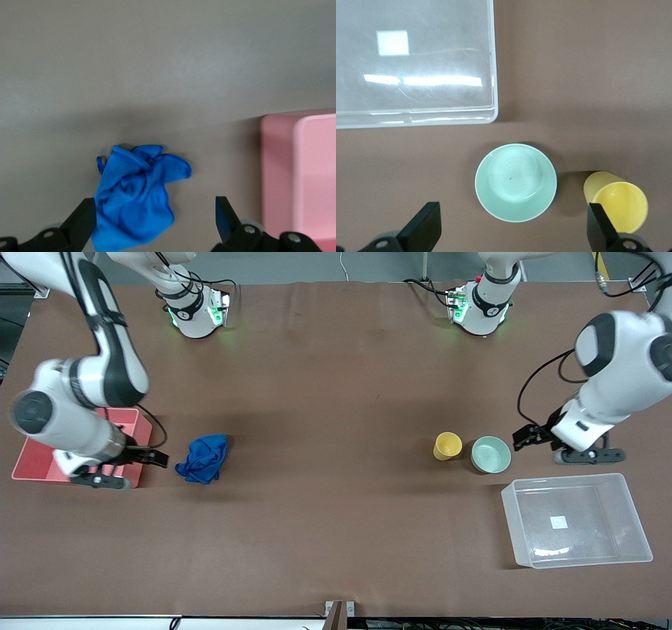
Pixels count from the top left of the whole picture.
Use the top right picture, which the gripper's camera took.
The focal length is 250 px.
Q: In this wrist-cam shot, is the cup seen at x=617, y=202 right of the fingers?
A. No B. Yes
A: B. Yes
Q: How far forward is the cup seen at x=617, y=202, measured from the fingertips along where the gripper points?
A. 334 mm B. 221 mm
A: B. 221 mm
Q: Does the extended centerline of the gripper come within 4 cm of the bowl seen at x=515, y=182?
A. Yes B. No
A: B. No
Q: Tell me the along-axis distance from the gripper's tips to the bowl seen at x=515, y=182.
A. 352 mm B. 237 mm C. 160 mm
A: B. 237 mm
